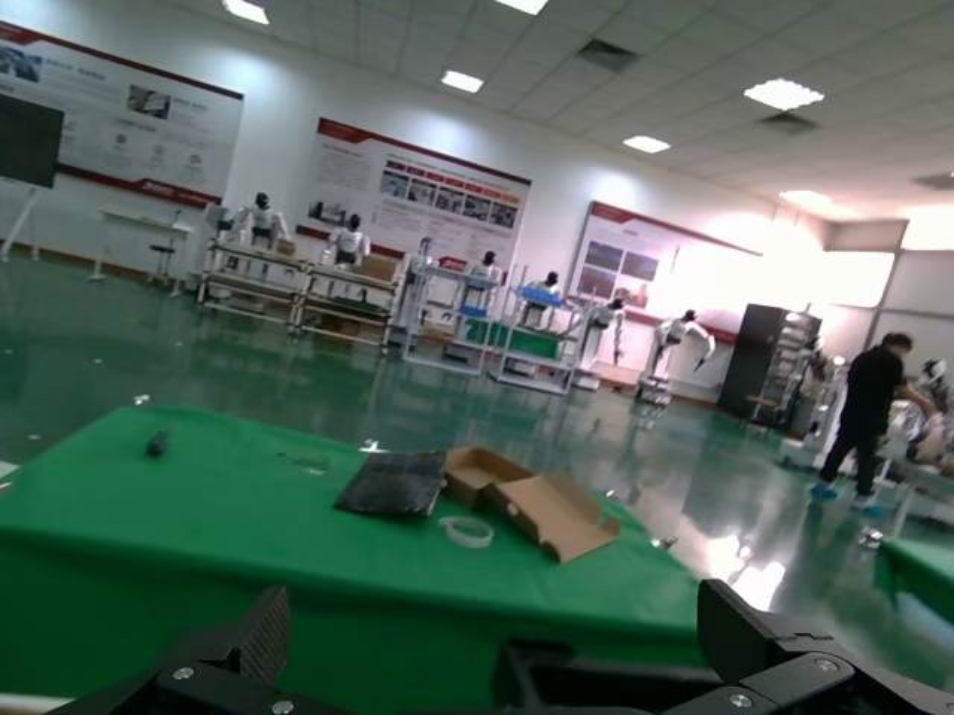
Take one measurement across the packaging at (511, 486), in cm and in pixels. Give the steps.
Physical size ≈ 40.8 cm
Opposite edges: (452, 451), (605, 543)
Apparent size = sqrt((605 - 452)^2 + (543 - 451)^2) = 179 px
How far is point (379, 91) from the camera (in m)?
8.252
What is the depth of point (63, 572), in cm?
74.8
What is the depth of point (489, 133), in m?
8.609
